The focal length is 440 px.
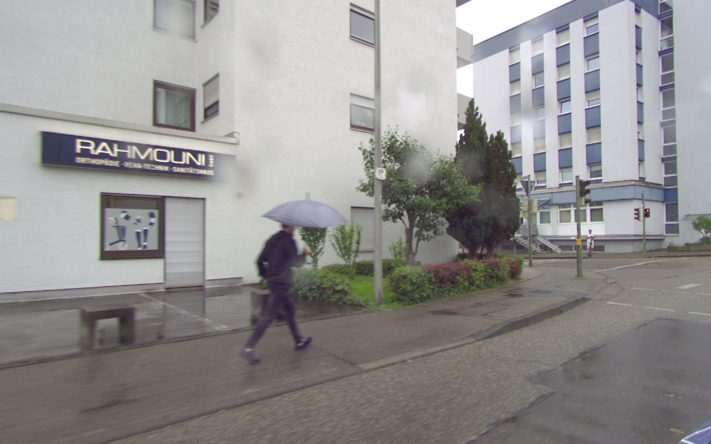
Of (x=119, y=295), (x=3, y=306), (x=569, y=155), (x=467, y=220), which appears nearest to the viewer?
(x=3, y=306)

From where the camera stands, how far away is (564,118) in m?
36.5

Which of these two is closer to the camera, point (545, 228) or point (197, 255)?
point (197, 255)

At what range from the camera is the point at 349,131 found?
1345cm

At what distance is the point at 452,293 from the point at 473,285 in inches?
39.2

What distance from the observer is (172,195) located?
9995 millimetres

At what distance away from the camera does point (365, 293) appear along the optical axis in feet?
29.4

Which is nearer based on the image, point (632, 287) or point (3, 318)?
point (3, 318)

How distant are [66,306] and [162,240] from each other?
2.23 m

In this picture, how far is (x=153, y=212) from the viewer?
384 inches

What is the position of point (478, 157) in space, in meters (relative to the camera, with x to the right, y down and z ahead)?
(3.60, -1.82, 12.91)

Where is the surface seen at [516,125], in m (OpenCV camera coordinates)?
(14.52, -8.43, 40.19)

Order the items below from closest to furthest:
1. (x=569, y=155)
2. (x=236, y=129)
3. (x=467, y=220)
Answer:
(x=236, y=129) < (x=467, y=220) < (x=569, y=155)

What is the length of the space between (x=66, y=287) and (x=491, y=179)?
11.3 m

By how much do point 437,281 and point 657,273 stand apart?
33.5 feet

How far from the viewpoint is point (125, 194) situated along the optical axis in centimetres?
938

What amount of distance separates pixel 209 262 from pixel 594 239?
30.9m

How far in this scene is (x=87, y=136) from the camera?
8.66 meters

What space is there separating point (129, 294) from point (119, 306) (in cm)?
29

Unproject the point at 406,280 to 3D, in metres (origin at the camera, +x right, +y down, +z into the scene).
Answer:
(0.96, 1.08, 8.37)

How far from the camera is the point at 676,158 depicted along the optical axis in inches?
1377

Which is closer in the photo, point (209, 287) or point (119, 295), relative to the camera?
point (119, 295)

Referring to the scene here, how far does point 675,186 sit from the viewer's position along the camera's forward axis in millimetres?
34764
